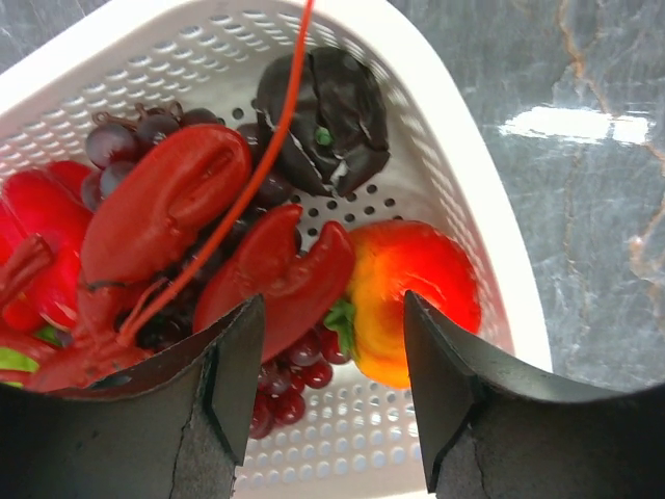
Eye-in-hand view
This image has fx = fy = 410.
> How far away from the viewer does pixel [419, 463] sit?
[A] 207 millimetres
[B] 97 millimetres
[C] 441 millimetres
[A] 207 millimetres
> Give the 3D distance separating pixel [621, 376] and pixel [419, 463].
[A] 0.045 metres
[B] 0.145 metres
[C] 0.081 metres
[B] 0.145 metres
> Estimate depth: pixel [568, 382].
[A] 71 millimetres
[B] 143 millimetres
[A] 71 millimetres
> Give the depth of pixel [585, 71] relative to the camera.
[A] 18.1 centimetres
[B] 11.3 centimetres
[A] 18.1 centimetres
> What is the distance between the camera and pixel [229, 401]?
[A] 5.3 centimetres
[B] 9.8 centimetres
[B] 9.8 centimetres
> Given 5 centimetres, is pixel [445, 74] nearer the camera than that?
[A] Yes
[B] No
[B] No
